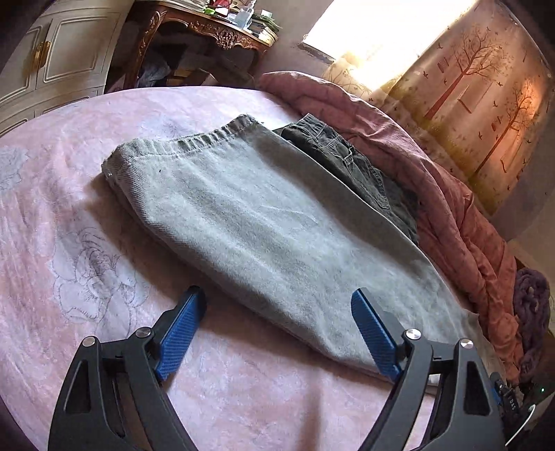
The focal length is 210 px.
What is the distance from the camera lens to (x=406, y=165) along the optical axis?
0.416m

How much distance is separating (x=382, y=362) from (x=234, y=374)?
0.070 m

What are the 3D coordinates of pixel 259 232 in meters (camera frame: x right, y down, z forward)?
(-0.011, 0.001, 0.145)

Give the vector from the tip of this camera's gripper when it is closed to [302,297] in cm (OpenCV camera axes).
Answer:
(1.6, 0.5, -0.7)

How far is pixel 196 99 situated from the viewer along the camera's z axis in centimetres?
30.1

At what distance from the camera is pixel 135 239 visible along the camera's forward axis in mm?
108

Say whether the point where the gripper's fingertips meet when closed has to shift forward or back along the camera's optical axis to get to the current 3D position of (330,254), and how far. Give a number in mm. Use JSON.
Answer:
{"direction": "forward", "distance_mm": 64}

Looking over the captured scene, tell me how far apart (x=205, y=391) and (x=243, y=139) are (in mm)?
247

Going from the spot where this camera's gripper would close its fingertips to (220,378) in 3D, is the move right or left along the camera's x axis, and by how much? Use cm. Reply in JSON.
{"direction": "left", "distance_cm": 2.7}

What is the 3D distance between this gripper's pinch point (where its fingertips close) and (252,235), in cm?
3.7

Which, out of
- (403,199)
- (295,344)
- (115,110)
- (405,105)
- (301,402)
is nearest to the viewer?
(301,402)

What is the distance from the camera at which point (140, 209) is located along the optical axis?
9.8 cm

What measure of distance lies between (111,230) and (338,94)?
635 millimetres

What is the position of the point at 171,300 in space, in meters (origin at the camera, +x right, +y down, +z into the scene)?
(-0.054, 0.036, 0.097)

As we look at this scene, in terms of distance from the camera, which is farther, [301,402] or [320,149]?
[320,149]

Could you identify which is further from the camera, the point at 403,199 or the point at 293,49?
the point at 293,49

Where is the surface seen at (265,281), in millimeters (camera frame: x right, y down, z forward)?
(-5, 27, 113)

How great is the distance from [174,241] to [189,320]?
0.130 ft

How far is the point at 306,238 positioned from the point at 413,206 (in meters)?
0.386

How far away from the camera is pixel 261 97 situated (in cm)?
53.6

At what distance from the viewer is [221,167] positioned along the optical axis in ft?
0.609

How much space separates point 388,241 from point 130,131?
33.8cm

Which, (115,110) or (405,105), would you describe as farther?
(405,105)

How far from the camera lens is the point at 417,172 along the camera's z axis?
40.3 cm

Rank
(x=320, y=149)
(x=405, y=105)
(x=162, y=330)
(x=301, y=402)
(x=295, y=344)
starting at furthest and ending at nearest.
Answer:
(x=405, y=105), (x=320, y=149), (x=295, y=344), (x=301, y=402), (x=162, y=330)

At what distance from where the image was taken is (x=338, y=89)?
19.90 inches

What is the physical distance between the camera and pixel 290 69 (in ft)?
3.440
